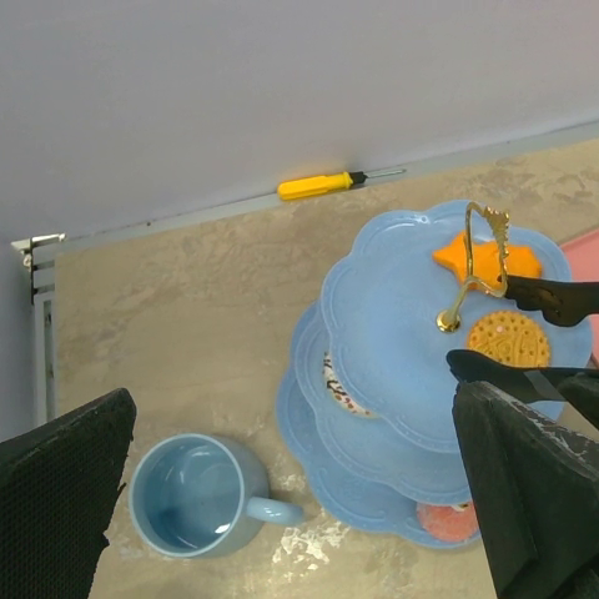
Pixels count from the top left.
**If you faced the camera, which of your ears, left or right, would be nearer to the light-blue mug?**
right

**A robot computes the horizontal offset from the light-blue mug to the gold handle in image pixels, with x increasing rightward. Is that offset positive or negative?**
positive

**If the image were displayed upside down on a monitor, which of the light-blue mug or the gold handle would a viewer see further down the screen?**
the gold handle

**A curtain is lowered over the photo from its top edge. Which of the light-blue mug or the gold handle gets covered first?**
the gold handle

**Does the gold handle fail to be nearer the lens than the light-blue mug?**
no

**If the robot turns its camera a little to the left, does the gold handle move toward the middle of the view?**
no

